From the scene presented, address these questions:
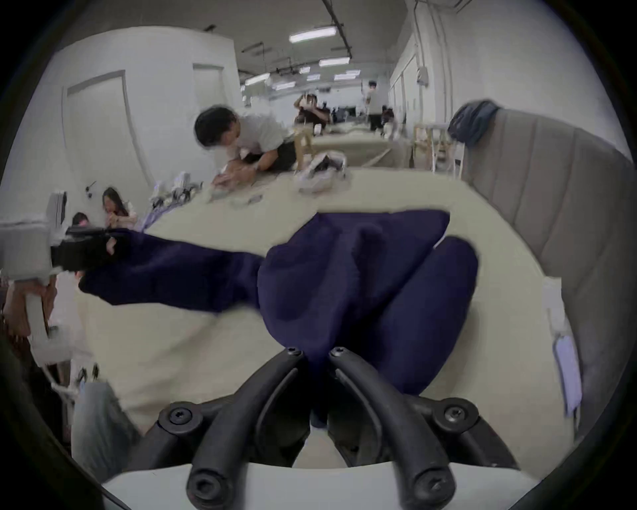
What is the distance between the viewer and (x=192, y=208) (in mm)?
775

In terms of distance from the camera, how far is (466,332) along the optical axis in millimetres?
210

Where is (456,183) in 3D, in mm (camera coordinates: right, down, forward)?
(621, -327, 663)

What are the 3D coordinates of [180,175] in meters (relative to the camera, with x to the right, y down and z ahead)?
(-0.842, -0.492, 0.886)

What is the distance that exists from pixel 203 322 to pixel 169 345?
0.281ft

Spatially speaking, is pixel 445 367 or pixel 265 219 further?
pixel 265 219

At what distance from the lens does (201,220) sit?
2.049ft

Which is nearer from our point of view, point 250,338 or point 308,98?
point 250,338

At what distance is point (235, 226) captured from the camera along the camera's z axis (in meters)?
0.54

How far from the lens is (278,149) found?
1056 millimetres

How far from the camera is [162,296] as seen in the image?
0.724 feet

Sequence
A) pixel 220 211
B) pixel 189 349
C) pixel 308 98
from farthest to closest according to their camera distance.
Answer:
pixel 308 98
pixel 220 211
pixel 189 349

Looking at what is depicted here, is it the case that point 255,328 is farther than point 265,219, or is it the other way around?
point 265,219

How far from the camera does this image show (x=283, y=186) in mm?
779

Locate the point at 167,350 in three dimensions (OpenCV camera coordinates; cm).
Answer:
(-27.1, 16.9, 23.8)

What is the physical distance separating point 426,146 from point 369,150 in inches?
31.79

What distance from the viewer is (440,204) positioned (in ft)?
1.67

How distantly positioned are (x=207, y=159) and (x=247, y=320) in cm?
307.3

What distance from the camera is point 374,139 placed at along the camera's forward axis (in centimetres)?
169.3

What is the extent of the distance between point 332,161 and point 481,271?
27.12 inches

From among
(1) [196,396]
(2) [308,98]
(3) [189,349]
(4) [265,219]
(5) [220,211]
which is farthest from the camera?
(2) [308,98]

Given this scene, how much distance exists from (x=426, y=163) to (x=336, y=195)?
6.430 ft

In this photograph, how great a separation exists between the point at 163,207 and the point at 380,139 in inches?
78.33
